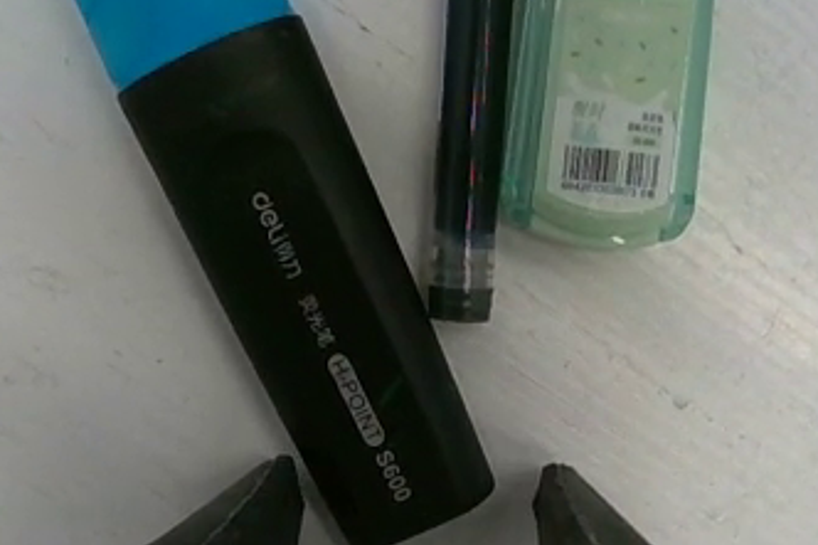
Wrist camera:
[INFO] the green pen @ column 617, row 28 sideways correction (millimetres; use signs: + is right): +27
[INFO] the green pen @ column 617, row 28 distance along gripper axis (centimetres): 3.6
